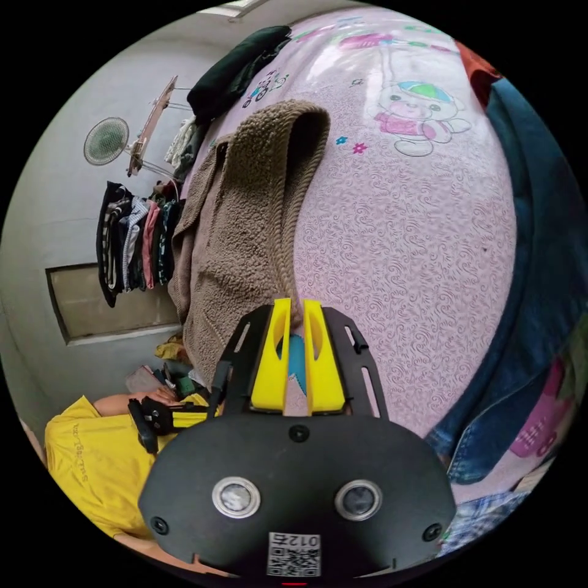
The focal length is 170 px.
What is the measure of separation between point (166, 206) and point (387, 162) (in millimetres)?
748

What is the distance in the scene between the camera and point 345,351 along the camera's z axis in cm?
7.9

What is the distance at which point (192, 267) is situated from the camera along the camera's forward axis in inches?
16.74

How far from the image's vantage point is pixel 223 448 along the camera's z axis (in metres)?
0.038

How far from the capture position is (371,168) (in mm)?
129

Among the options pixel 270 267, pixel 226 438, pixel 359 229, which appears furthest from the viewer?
pixel 270 267

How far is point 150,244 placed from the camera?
1.681ft

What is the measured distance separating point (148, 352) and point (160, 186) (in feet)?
6.158

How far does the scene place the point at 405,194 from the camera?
115 millimetres

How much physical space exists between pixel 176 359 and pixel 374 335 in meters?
2.239

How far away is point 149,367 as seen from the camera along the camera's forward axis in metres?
1.628

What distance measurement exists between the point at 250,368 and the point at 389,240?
0.471ft

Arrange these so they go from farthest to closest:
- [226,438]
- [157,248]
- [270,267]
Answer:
[157,248], [270,267], [226,438]

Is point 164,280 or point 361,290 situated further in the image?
point 164,280

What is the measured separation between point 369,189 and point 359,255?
6.6cm

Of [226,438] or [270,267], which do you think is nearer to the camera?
[226,438]

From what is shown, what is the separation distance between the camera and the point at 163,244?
1.829 ft

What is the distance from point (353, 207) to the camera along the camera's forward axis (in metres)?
0.147

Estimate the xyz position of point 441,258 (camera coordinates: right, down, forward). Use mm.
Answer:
(117, -33, 105)

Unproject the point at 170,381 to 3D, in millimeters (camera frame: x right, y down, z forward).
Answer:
(-1533, 1014, 1668)

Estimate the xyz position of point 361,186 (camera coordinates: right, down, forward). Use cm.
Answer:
(6.5, -11.0, 13.9)

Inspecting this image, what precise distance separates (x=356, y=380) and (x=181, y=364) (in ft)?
8.237

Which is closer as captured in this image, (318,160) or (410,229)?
(410,229)
